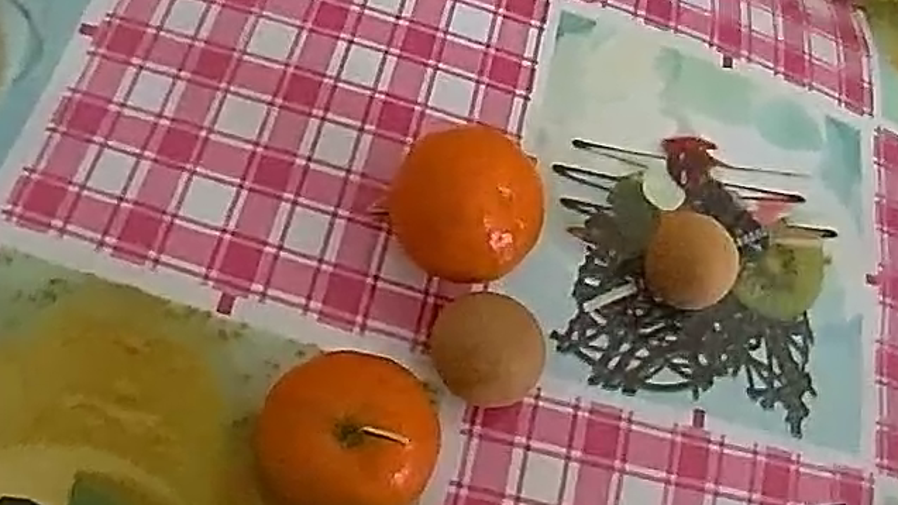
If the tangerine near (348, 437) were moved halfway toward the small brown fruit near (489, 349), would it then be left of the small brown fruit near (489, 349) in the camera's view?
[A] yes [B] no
[A]

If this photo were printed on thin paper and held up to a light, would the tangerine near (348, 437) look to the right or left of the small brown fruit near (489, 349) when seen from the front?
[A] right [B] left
[B]

